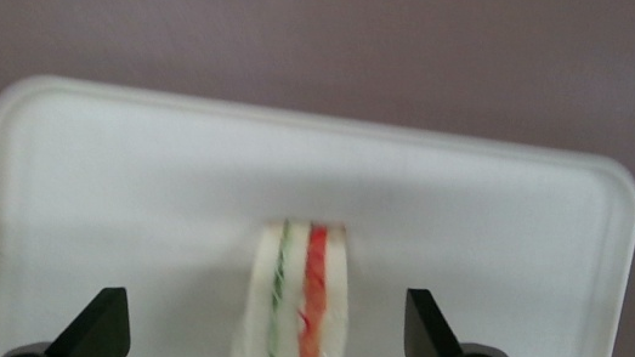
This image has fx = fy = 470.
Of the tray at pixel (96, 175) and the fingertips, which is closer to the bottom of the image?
The fingertips are nearer the bottom of the image than the tray at pixel (96, 175).
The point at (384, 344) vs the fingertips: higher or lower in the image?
In the image, the point at (384, 344) appears lower than the fingertips.
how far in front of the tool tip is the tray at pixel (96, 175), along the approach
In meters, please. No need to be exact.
It's 0.11m.
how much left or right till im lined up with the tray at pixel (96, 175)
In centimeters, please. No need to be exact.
Probably 11cm left.
